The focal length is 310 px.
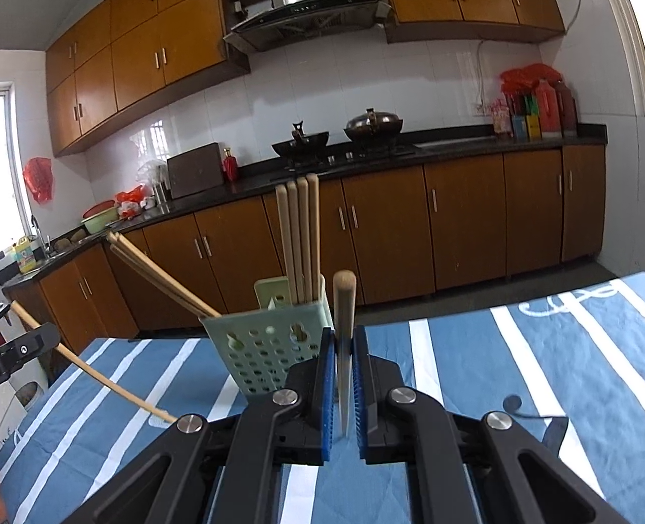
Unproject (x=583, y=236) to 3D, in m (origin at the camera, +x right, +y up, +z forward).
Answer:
(1.506, 0.147, 1.317)

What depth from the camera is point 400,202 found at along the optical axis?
137.5 cm

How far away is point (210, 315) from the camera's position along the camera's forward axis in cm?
29.7

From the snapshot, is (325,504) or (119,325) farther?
(119,325)

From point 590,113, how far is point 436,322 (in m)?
1.84

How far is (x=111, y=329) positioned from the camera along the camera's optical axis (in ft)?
5.16

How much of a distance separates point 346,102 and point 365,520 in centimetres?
194.6

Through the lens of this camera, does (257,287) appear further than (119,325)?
No

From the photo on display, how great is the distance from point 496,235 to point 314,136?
3.456 feet

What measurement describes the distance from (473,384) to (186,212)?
1.51 m

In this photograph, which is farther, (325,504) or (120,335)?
(120,335)

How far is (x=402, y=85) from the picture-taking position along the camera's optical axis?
1.64 m

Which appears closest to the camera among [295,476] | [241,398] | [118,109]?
[295,476]

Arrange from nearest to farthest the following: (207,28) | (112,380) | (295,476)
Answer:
(295,476) → (112,380) → (207,28)

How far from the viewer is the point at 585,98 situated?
1133 millimetres

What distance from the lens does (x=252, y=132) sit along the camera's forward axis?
1.84 meters

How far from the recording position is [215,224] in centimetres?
148.8

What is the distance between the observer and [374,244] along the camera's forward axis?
1466 mm

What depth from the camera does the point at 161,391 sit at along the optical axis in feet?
1.34

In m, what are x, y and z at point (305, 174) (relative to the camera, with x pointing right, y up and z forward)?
(-0.085, 0.414, 1.422)

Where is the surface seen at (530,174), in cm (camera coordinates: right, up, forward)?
(102.5, 43.9, 123.9)

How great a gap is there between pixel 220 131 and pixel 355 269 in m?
1.28

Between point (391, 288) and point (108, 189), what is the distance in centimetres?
233.7
